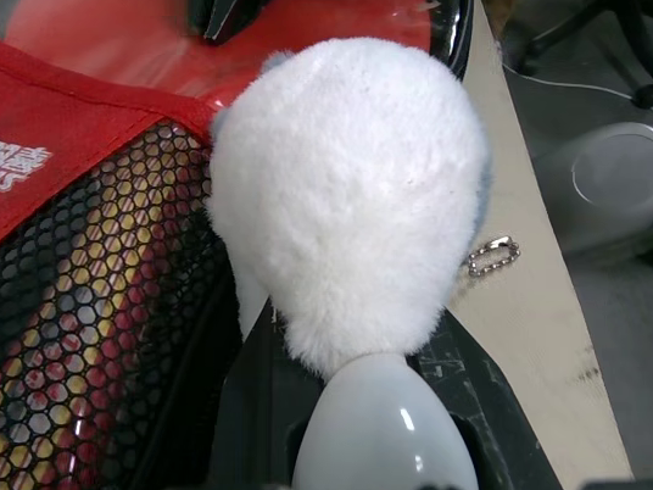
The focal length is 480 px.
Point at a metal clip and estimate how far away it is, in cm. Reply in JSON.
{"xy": [501, 243], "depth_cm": 13.9}
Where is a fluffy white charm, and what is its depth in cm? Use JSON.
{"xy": [351, 157], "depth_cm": 6.3}
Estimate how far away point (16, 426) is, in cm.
9.0
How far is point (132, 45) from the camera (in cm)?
15.0
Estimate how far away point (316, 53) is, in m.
0.073
